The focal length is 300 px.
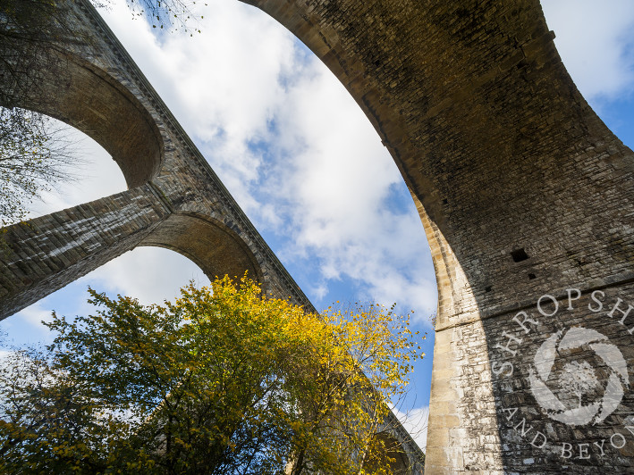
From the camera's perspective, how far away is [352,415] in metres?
6.95

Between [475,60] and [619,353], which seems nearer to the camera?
[619,353]

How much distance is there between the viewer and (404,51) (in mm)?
6939

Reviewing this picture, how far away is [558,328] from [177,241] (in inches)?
478

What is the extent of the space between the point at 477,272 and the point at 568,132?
3.83 m

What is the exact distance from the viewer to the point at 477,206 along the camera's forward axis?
25.3 feet

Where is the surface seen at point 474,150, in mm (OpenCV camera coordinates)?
(4074, -2248, 7595)

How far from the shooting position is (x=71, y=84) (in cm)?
928

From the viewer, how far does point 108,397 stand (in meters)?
5.57

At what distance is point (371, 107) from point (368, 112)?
5.9 inches

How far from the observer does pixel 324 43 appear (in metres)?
7.22

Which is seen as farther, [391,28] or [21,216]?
[391,28]

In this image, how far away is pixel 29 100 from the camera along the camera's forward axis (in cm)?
863

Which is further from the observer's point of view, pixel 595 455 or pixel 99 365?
pixel 99 365

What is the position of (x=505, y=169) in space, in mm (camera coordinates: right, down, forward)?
(4759, -1718, 7381)

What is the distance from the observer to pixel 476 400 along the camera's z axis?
17.2 feet

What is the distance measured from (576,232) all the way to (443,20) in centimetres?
535

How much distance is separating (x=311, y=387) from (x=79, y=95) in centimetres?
1119

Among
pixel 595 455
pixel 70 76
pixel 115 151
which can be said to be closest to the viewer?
pixel 595 455

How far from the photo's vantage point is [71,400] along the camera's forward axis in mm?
5764

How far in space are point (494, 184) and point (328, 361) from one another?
19.9 ft

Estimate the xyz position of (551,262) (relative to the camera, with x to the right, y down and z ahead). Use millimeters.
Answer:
(4985, 527, 6201)

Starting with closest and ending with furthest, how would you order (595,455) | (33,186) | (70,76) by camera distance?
(595,455) → (33,186) → (70,76)
